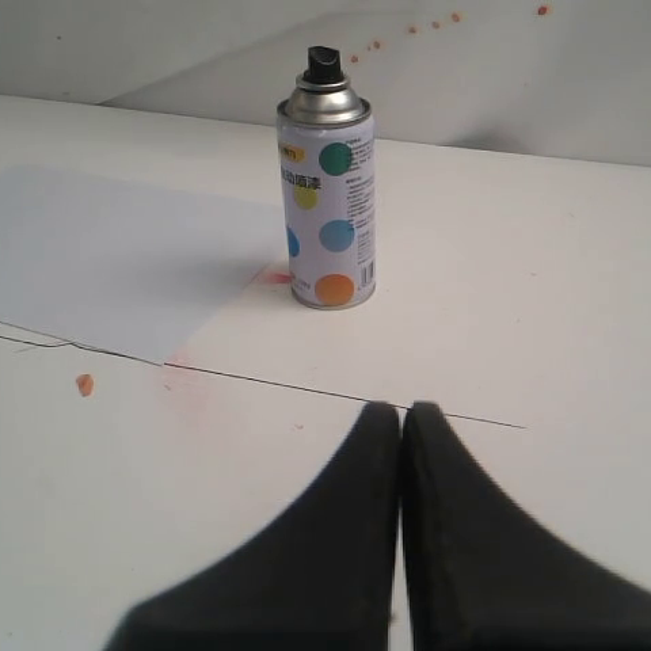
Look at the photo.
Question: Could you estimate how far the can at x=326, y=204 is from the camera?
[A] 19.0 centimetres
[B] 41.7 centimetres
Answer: B

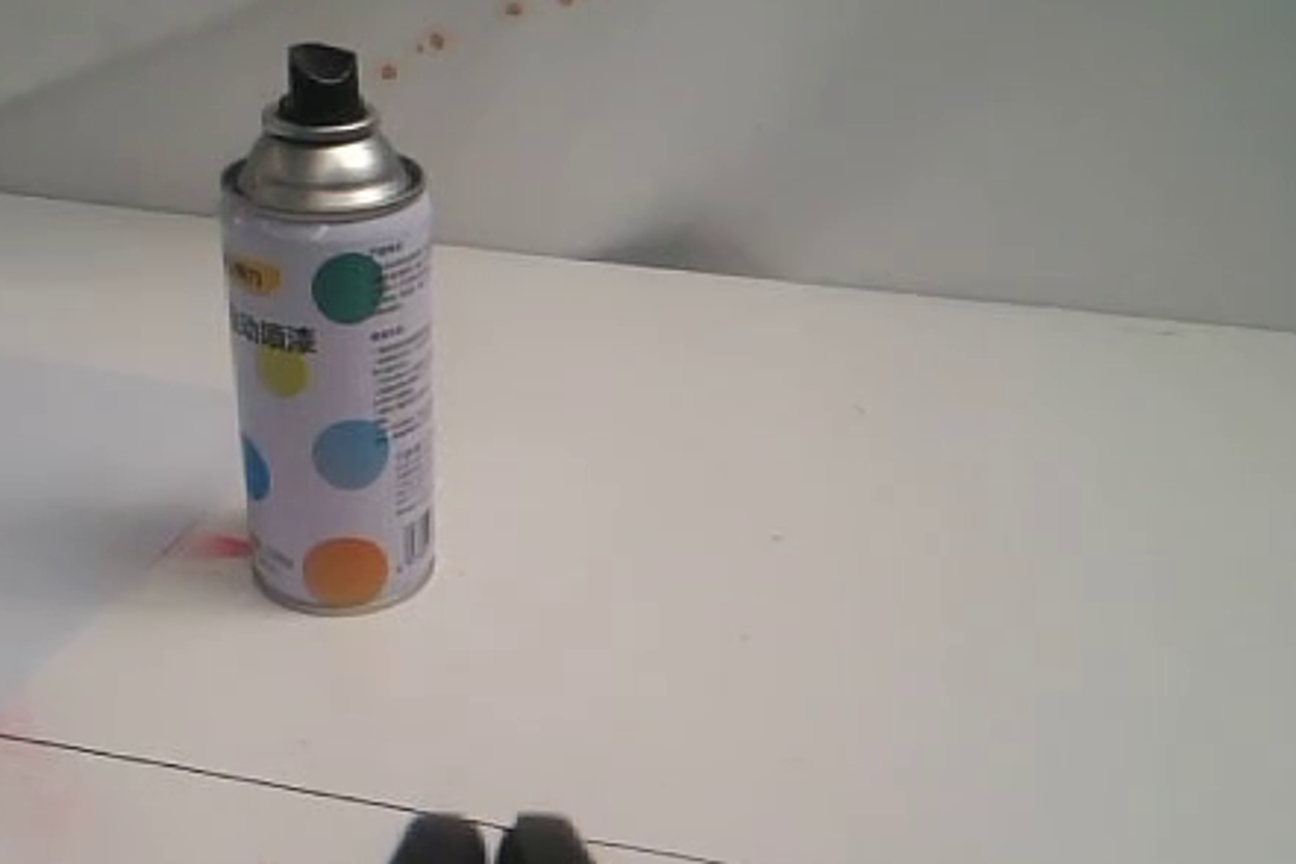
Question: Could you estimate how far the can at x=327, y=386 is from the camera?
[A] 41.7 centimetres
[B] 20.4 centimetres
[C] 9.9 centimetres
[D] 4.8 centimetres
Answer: A

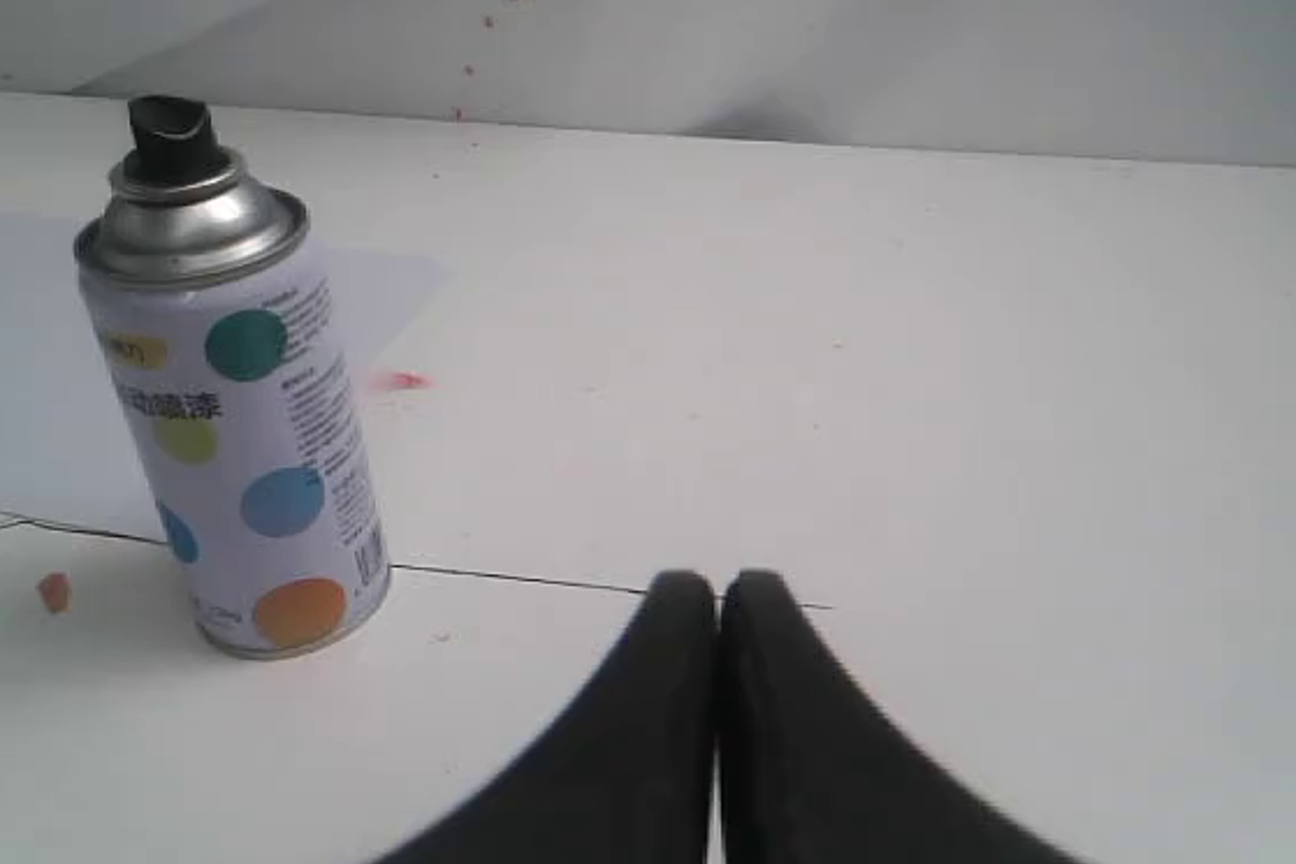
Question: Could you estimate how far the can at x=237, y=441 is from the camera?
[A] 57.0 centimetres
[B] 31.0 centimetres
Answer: B

